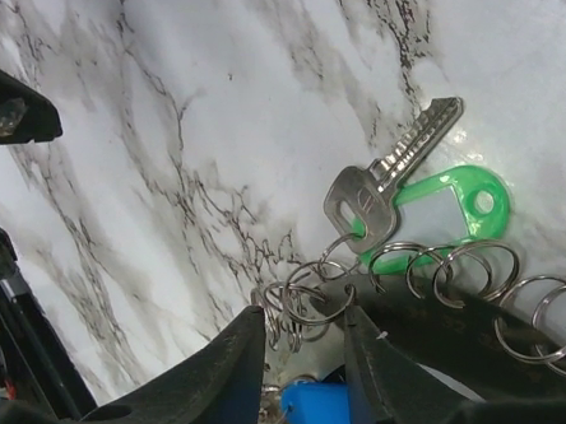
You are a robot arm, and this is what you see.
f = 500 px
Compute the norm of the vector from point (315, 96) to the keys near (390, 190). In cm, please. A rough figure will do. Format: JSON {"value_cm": 4}
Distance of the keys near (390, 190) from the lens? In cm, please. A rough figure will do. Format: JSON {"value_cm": 14}
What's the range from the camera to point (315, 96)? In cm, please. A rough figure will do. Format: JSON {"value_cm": 16}
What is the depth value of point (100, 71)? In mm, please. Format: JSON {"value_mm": 232}
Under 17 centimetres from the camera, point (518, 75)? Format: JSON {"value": true}
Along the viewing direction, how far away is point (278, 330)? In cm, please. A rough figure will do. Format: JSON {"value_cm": 19}
